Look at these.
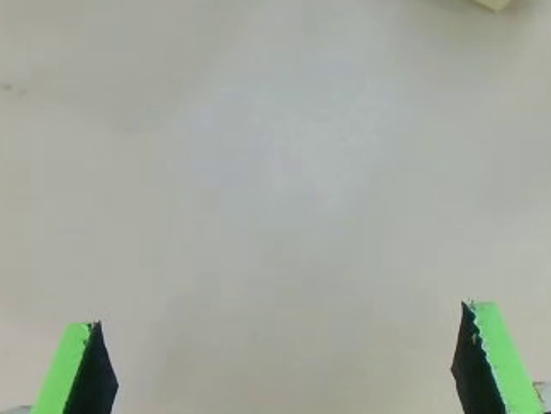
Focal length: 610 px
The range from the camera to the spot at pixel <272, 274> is 38.0 cm.
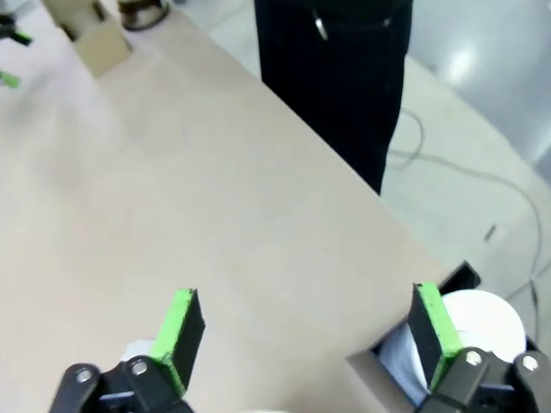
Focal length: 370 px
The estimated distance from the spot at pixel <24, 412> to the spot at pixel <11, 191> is 33.8 cm.
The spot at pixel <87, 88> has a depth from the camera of 58.1 cm.
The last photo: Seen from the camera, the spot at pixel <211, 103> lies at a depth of 54.4 cm.
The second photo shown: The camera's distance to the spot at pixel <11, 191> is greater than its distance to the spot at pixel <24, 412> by 14.4 cm.
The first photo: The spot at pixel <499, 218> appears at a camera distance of 38.1 cm.
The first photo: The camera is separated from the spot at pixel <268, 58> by 38.8 cm.
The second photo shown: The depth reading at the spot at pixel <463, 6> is 198.8 cm.
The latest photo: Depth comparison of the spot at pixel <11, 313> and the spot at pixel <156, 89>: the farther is the spot at pixel <156, 89>.
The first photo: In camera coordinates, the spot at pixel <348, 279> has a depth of 38.0 cm.
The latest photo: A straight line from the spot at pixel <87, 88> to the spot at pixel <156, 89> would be 14.1 cm long.
